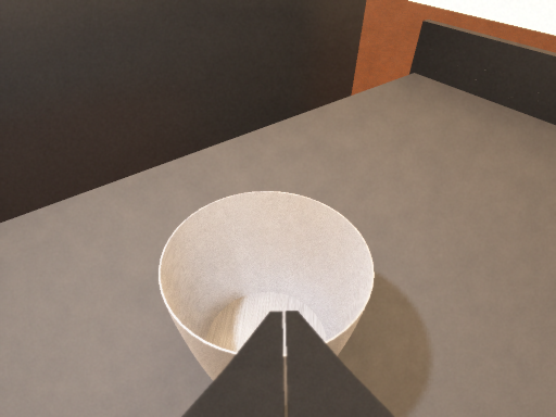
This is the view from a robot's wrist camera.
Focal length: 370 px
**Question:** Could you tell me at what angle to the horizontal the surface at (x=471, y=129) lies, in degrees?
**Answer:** 0 deg

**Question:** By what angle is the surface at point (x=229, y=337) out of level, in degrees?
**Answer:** 0 deg

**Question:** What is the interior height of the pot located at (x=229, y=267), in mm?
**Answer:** 116 mm

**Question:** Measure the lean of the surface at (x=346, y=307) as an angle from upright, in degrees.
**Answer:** 9 deg

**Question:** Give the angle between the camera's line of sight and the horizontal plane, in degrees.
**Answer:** 41 deg

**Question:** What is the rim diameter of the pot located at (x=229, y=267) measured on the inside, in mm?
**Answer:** 146 mm

